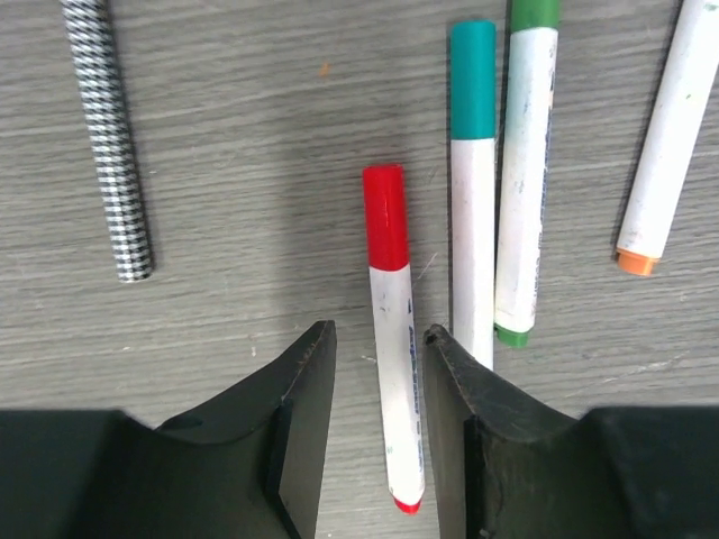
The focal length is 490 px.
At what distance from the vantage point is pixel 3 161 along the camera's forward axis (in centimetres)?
15.0

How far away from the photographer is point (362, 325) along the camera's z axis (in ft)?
0.53

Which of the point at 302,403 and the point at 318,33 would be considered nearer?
the point at 302,403

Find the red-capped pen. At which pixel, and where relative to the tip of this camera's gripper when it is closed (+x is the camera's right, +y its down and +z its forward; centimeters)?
(396, 359), offset (0.7, 0.9, 0.5)

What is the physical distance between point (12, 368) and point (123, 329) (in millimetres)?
43

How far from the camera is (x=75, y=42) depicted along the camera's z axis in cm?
13.2

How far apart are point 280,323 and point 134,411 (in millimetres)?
64

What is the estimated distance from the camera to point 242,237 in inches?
6.08

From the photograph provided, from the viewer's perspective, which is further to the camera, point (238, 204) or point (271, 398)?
point (238, 204)

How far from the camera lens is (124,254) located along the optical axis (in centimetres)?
14.9

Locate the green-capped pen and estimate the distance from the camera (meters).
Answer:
[525, 180], 0.136 meters

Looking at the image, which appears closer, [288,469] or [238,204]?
[288,469]

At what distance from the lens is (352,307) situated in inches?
6.30

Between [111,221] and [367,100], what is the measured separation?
0.08m

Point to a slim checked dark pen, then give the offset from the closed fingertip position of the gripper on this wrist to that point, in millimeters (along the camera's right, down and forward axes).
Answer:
(108, 146), offset (-75, -54, -10)

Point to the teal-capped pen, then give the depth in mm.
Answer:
(473, 213), 141 mm

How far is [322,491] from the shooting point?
18.2 centimetres

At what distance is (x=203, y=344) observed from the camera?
0.544 feet

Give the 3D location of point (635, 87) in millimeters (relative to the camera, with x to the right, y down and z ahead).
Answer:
(80, -53, 136)

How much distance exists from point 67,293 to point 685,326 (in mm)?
206

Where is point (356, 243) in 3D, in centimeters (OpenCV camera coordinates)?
(-0.1, -0.8, 15.4)
